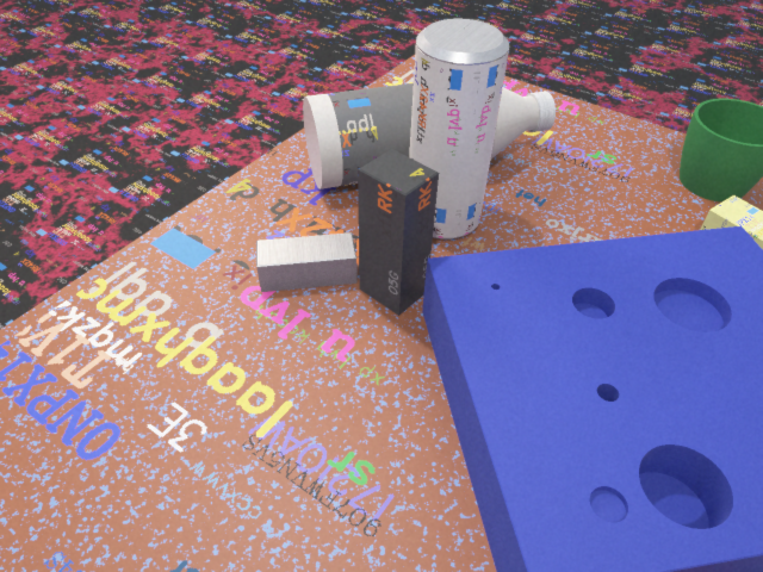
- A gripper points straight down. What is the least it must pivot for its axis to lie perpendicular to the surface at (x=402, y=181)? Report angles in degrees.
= 0
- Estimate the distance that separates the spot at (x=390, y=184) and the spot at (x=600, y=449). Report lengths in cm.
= 16
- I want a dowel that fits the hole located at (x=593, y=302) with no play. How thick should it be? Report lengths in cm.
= 2
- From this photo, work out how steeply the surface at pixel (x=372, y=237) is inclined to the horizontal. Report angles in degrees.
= 90
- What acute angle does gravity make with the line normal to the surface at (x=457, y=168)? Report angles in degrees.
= 90
